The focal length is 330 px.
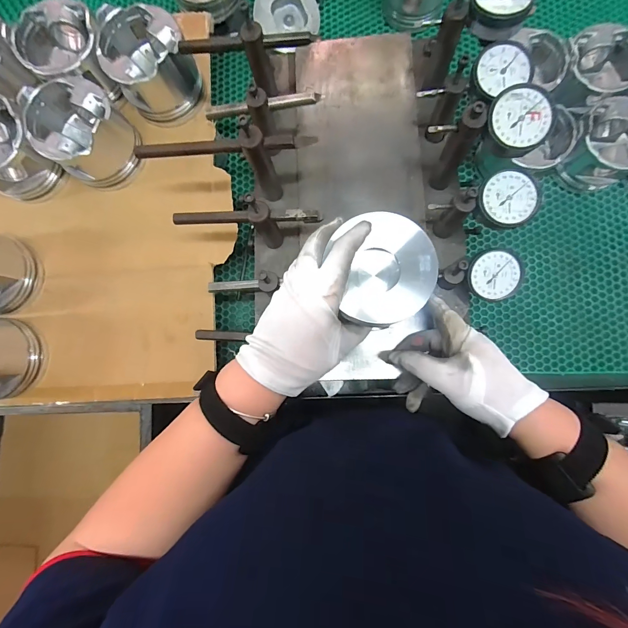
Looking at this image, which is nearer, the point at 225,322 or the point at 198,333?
the point at 198,333

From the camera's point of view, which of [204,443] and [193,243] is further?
[193,243]

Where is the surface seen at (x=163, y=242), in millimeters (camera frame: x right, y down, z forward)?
(-200, -96, 441)

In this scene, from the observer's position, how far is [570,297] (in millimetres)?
511

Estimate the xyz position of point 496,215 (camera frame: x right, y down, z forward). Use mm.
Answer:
(173, -93, 314)

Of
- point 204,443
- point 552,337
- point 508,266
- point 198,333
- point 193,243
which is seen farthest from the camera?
point 552,337

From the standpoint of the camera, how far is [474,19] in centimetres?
32.5

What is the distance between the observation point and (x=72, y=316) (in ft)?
1.45

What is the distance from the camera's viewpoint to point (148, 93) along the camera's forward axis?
0.42 meters

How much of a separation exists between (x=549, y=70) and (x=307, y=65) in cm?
37.5

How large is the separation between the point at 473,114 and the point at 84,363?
20.66 inches

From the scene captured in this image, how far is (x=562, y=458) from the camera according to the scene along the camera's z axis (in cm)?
26.2

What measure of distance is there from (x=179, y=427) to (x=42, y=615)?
0.427 feet

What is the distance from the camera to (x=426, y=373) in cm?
29.9

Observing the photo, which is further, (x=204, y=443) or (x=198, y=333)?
(x=198, y=333)

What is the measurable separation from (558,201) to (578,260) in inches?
4.00

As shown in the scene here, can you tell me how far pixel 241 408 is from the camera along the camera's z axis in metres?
0.28

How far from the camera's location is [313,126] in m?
0.42

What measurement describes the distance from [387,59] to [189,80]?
0.831ft

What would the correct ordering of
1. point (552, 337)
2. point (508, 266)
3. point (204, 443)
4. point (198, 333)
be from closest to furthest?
point (204, 443) < point (508, 266) < point (198, 333) < point (552, 337)

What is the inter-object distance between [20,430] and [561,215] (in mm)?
1560

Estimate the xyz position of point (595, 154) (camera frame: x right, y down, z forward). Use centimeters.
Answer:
(39.0, -22.0, 45.8)

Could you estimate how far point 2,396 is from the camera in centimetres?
40.1
